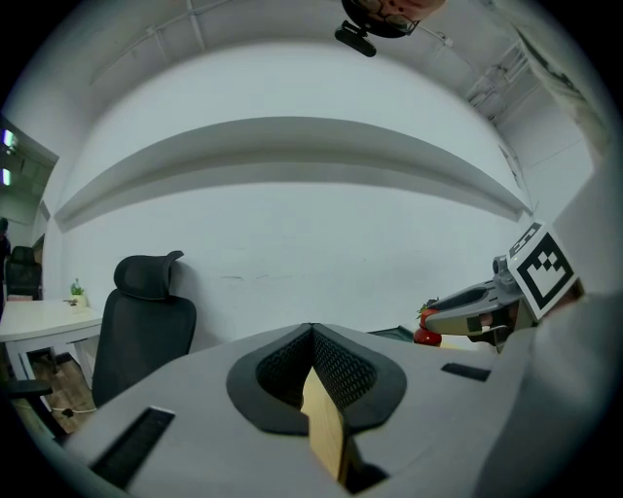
how far pixel (370, 309) from the bottle @ (426, 337)
No need to be exact. Reply in plain English.
Roughly 36cm in a straight line.

distance from camera to pixel (386, 124)? No need to be exact. Reply in plain English.
Close to 41cm.

In terms of distance from the camera, does the bottle @ (426, 337) exceed pixel (199, 336)?
No

Pixel (323, 304) — depth? No need to be exact. Reply in plain English.
Estimated at 48cm.

What's the range from the camera to pixel (295, 224)? No need to be exact. Reply in plain English.
Depth: 50cm.

